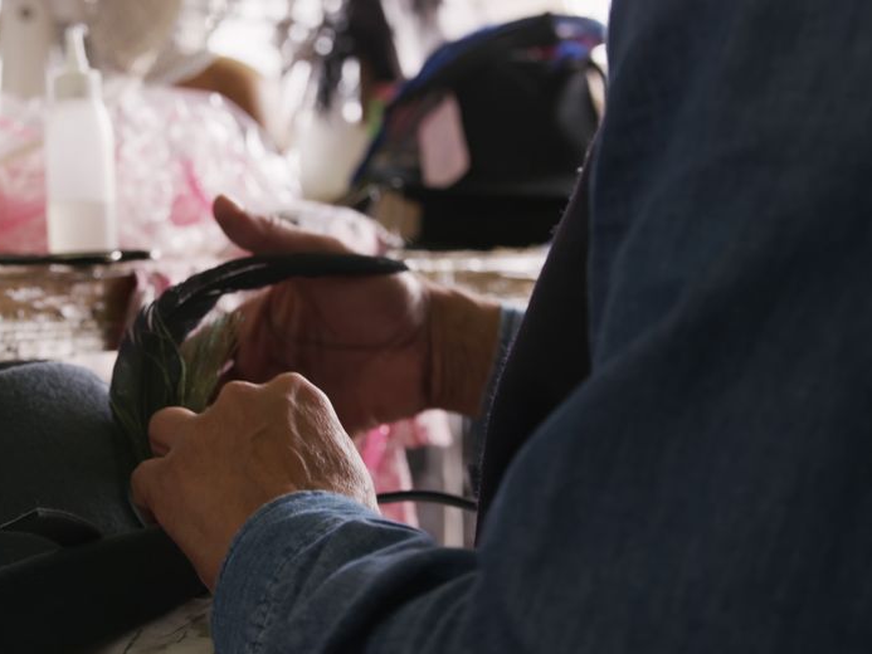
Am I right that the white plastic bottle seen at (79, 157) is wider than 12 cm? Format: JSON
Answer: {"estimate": false}
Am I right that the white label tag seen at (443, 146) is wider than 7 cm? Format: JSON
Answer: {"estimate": false}
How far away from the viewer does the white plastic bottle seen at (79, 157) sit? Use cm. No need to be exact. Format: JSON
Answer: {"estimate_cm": 136}
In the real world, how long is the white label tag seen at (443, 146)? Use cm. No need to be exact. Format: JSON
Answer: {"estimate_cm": 10}
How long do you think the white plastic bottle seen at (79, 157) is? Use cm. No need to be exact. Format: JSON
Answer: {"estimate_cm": 17}
